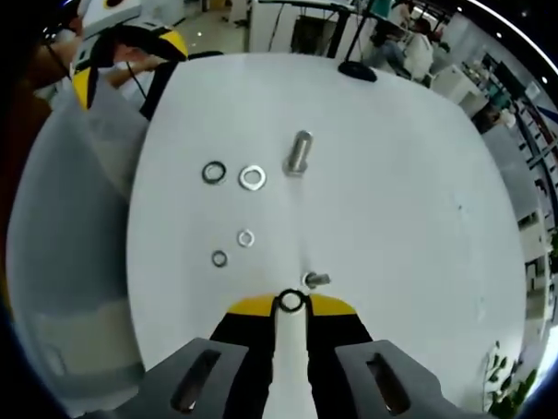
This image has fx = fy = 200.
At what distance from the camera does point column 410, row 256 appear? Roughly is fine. 0.23 m
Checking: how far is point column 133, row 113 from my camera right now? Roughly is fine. 0.24 m
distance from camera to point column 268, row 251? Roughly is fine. 0.21 m
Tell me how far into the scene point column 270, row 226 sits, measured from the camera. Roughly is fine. 0.22 m
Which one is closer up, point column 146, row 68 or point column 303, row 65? point column 303, row 65
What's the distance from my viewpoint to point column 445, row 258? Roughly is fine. 0.23 m
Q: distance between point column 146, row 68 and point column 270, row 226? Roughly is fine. 0.96 m
